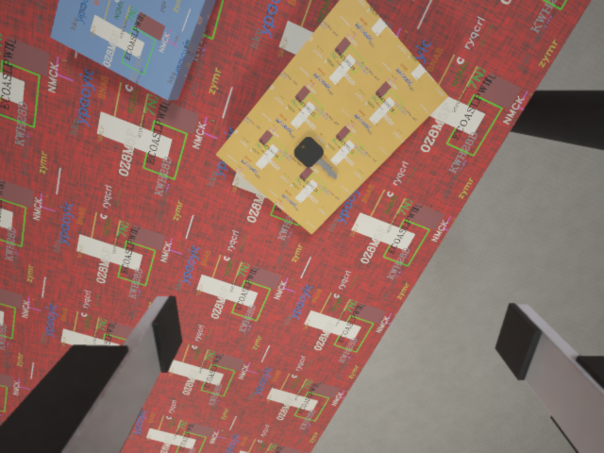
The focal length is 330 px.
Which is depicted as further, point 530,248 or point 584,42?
point 530,248

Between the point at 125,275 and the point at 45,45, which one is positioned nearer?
the point at 45,45

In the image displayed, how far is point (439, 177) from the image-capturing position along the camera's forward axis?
414mm

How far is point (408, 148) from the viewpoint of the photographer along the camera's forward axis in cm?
40.0

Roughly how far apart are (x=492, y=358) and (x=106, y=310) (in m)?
1.814

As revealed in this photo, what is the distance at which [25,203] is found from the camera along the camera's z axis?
417 millimetres

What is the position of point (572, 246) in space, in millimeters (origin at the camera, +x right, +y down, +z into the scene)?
(1176, 88, 1452)

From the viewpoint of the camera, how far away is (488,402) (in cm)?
180.5

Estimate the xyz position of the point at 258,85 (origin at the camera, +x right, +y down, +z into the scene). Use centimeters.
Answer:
(-4.9, -15.7, 37.0)

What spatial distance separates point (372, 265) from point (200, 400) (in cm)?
36.4

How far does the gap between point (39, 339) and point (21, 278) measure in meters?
0.104

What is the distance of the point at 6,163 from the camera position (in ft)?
1.307

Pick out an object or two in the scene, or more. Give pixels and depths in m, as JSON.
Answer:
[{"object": "book", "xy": [336, 108], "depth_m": 0.347}, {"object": "key", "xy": [311, 155], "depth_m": 0.361}]

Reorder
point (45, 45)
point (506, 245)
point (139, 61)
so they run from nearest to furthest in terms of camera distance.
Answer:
point (139, 61) < point (45, 45) < point (506, 245)

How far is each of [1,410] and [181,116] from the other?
0.584m

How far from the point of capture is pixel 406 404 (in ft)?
5.904

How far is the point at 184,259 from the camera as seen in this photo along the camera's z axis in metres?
0.451

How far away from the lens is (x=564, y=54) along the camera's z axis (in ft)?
3.818
